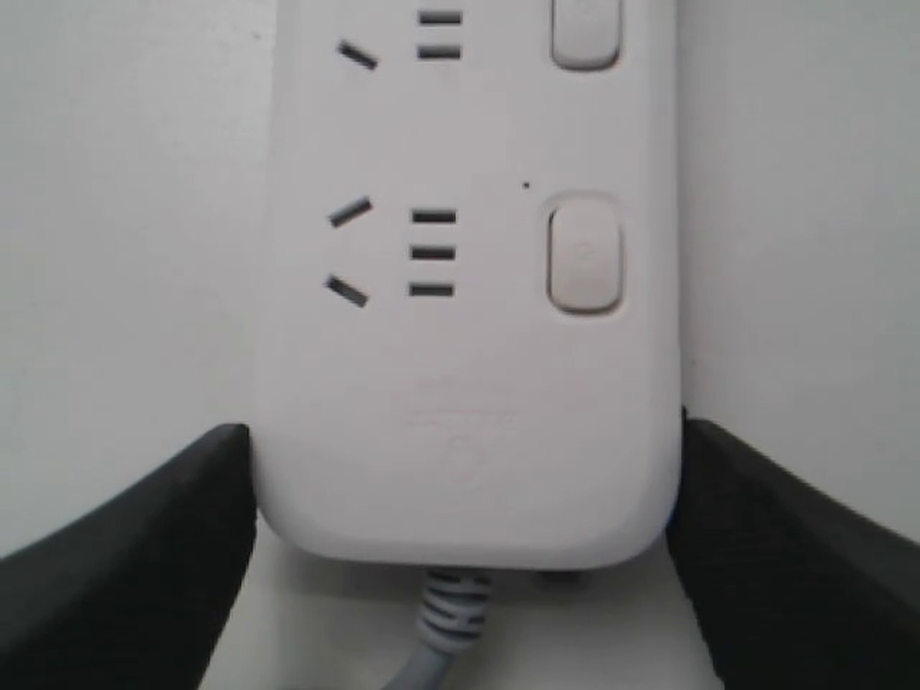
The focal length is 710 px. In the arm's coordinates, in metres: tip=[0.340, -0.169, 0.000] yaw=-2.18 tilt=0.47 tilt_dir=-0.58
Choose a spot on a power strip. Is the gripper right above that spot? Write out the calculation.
Power strip: at (460, 361)
Going straight down, the gripper lands at: (466, 501)
Offset right in the picture ≈ -0.001 m
Offset up in the picture ≈ 0.022 m
Picture right, in the arm's axes = (cos(yaw), sin(yaw)) = (cos(-2.18), sin(-2.18)) = (-0.572, -0.820)
Picture up, in the arm's axes = (-sin(yaw), cos(yaw)) = (0.820, -0.572)
Move = offset right * picture right + offset up * picture up = -0.001 * (-0.572, -0.820) + 0.022 * (0.820, -0.572) = (0.019, -0.012) m
Goal = tip + move = (0.340, -0.169) + (0.019, -0.012) = (0.359, -0.181) m
Length of the move = sqrt(0.019^2 + (-0.012)^2) = 0.022 m
Lined up (within 0.02 m)? 0.022 >= 0.02, so no
